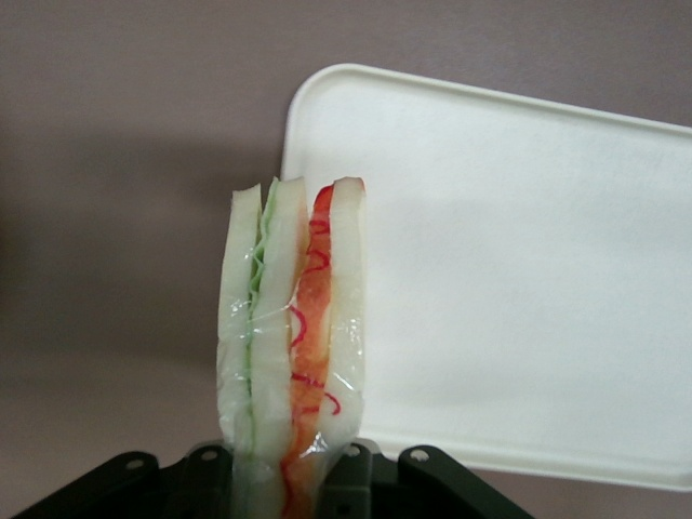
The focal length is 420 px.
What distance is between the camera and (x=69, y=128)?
0.252m

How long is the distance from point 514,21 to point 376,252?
158 millimetres

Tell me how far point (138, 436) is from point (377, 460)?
27.8cm

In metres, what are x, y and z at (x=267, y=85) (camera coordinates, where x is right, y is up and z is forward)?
(-0.048, 0.106, 0.248)

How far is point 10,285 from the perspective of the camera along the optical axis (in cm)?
28.1

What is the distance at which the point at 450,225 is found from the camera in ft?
0.897

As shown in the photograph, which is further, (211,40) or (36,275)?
(36,275)

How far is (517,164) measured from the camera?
0.263 meters

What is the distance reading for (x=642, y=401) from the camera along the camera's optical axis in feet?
1.051

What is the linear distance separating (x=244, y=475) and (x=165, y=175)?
0.685ft

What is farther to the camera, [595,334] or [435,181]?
[595,334]

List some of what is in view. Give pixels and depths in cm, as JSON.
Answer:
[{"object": "sandwich", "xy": [289, 336], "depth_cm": 12.1}]

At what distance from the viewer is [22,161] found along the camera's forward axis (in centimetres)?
25.7

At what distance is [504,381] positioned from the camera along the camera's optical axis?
311 millimetres

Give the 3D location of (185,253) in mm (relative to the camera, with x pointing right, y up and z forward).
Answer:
(-109, 8, 278)

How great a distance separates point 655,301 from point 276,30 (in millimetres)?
309

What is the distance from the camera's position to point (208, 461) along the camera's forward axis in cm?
10.5

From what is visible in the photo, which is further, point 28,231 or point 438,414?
point 438,414
